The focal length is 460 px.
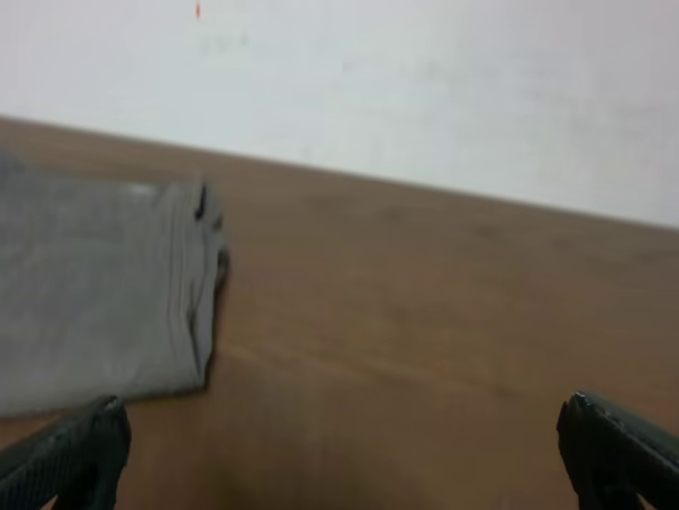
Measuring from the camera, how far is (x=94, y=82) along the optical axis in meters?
0.579

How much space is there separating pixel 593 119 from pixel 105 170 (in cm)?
57.9

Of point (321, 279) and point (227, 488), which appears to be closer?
point (227, 488)

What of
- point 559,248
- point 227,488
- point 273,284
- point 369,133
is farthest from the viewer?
point 369,133

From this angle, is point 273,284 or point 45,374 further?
point 273,284

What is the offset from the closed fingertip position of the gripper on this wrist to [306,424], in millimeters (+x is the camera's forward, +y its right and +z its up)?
(189, -21, -71)

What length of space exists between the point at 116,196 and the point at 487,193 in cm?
44.5

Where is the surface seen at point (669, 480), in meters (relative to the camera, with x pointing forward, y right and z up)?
(0.064, 0.047, -0.032)

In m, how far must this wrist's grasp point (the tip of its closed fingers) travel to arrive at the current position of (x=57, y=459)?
0.051

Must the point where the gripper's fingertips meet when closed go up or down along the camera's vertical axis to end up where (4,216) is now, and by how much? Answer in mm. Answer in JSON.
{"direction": "up", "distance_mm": 66}

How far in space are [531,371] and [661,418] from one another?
0.310 ft

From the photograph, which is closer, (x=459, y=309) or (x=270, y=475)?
(x=270, y=475)

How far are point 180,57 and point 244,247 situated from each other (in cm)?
27.8

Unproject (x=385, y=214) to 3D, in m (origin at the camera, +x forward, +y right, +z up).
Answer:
(0.535, 0.054, 0.047)

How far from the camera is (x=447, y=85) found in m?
0.542

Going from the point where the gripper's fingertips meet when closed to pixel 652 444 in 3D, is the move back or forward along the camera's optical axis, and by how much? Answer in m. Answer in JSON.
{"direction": "back", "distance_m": 0.024}

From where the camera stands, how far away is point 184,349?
0.266 meters

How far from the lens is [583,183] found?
0.592 meters

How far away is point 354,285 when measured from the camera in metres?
0.411

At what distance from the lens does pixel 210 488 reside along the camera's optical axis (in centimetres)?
24.2

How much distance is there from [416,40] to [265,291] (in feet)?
1.114

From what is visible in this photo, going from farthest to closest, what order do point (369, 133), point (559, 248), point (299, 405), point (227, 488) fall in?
point (369, 133) → point (559, 248) → point (299, 405) → point (227, 488)

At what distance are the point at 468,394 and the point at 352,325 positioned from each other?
10.2 cm

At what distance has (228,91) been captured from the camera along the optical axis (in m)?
0.570

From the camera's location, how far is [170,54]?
55.3 centimetres

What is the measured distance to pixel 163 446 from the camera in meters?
0.258

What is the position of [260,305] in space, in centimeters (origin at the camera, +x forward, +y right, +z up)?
(37.1, -6.3, -4.0)
